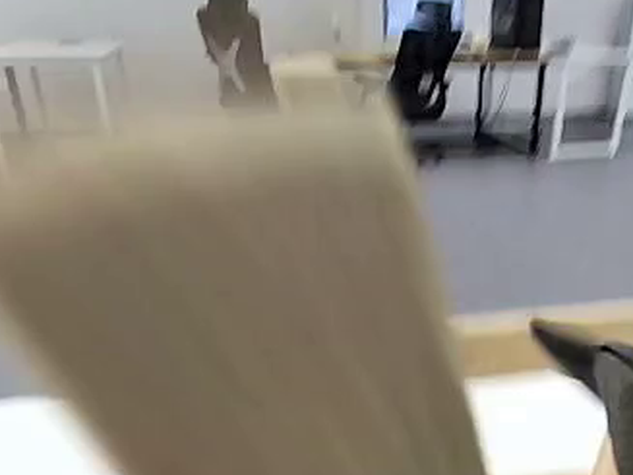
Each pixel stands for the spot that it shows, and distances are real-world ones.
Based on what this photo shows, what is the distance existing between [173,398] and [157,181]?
19 millimetres

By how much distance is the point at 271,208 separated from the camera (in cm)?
5.3

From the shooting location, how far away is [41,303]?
0.171ft

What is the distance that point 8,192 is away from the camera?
54 mm

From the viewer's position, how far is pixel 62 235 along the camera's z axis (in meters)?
0.052

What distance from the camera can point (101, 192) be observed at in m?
0.052

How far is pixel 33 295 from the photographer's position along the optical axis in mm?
52

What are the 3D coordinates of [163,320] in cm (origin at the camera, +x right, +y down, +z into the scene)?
(-1.3, 0.7, 5.3)

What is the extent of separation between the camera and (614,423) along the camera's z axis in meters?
0.078

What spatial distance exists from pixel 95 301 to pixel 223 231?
12 mm

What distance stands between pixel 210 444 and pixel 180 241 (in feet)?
0.062

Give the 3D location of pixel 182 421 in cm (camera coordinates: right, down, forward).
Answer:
(-1.2, 1.7, 5.4)

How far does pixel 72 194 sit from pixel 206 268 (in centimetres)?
1.1

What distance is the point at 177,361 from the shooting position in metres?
0.053

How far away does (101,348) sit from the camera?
53 millimetres

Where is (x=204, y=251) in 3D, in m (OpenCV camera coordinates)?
(-0.009, 0.001, 0.053)
